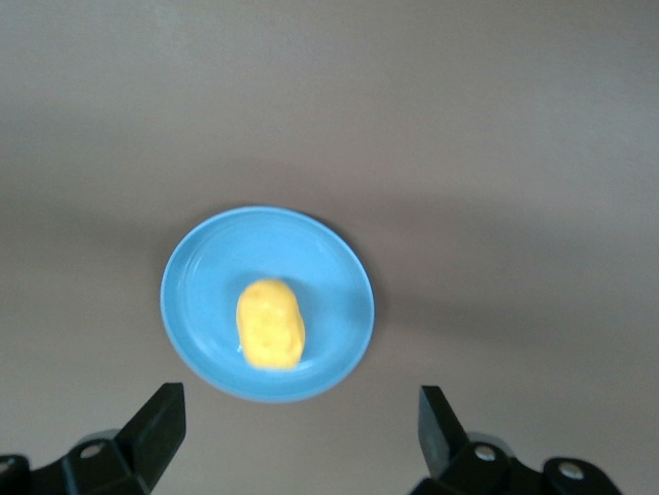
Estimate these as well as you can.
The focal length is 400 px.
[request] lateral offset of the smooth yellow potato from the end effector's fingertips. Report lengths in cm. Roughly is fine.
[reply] 4 to the left
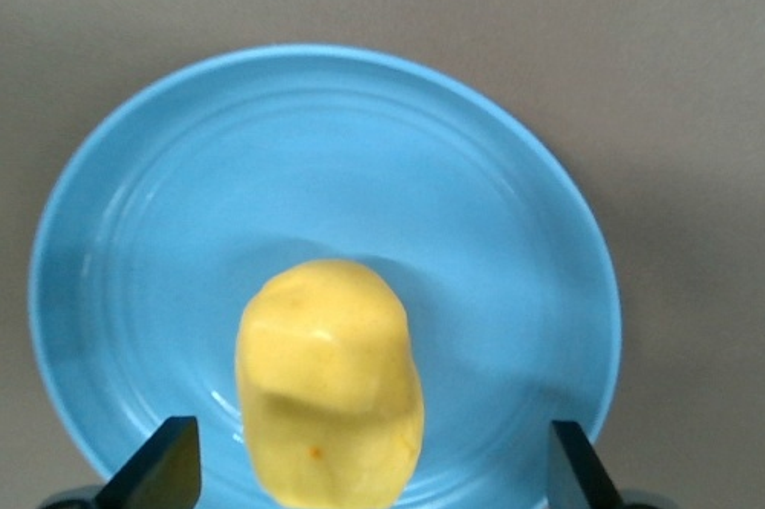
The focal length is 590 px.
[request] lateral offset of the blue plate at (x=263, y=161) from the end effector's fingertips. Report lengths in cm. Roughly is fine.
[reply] 4 to the left
